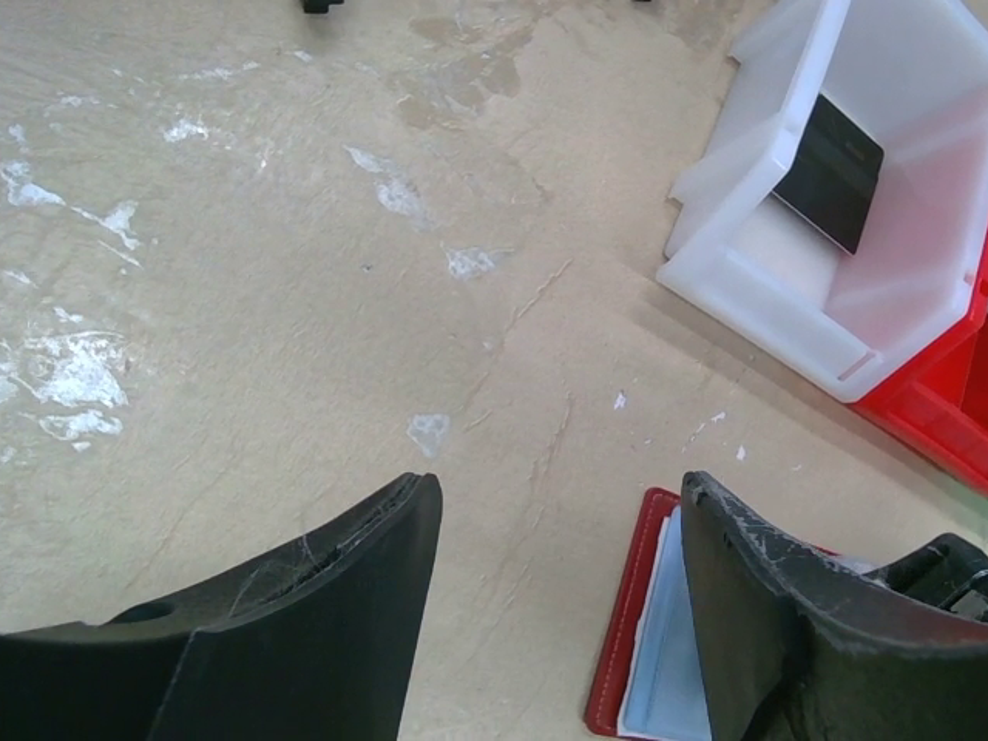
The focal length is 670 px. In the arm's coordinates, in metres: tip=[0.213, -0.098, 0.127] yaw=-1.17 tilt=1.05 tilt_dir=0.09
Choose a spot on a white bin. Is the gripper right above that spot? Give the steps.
White bin: at (820, 50)
Spot straight below the gripper: (426, 481)
Offset right in the image ≈ 0.126 m
Offset up in the image ≈ 0.166 m
Image right, in the arm's axes = (cos(yaw), sin(yaw)) = (cos(-1.17), sin(-1.17)) = (0.390, -0.921)
Image up, in the arm's axes = (-sin(yaw), cos(yaw)) = (0.921, 0.390)
Move = offset right · image right + offset up · image up = 0.126 · (0.390, -0.921) + 0.166 · (0.921, 0.390) = (0.202, -0.051) m
Goal = tip + move = (0.213, -0.098) + (0.202, -0.051) = (0.415, -0.149) m
Length of the move = √(0.202² + (-0.051)²) = 0.208 m
Lined up (within 0.02 m)? 0.208 ≥ 0.02, so no
